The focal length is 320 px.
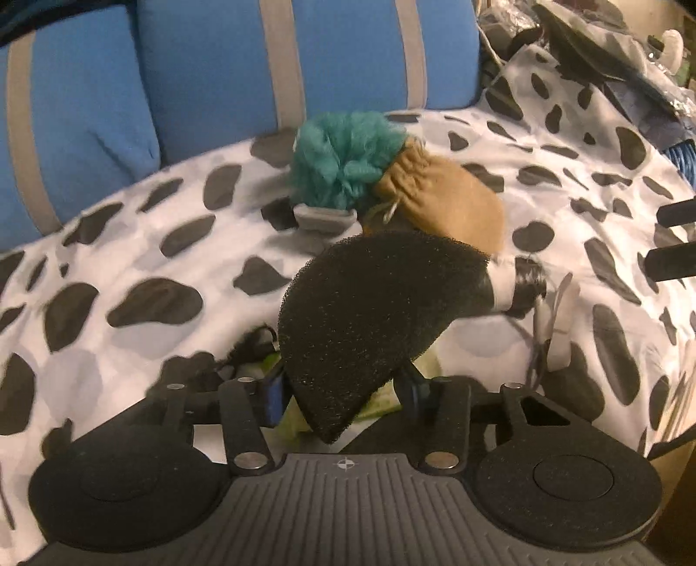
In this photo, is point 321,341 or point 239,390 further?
point 321,341

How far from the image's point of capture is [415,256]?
128mm

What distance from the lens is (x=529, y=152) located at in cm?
37.3

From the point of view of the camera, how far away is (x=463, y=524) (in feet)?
0.138

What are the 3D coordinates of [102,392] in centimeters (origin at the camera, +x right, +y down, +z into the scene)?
(-17.4, 7.3, 17.6)

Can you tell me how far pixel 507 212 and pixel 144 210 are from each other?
1.314ft

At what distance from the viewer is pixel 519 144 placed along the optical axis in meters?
0.419

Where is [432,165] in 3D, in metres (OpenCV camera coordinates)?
(0.080, -0.114, 0.273)

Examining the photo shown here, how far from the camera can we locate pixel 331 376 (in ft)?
0.369

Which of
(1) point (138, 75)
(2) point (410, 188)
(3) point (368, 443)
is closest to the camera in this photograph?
(3) point (368, 443)

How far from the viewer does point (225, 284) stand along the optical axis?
0.834 feet

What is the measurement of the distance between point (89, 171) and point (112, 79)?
0.423 ft

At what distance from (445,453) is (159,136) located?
0.484 m

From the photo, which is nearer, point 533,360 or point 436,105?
point 533,360

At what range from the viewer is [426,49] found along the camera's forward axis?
420 millimetres

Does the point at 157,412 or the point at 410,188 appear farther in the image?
the point at 410,188

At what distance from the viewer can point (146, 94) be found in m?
0.320

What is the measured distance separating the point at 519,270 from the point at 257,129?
0.379 meters

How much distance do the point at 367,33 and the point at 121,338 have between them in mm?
501

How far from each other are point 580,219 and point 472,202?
15.2cm

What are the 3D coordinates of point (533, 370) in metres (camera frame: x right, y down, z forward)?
(0.134, 0.056, 0.196)

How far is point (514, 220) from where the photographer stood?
29.5cm

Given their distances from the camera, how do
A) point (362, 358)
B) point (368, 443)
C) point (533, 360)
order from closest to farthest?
1. point (362, 358)
2. point (368, 443)
3. point (533, 360)
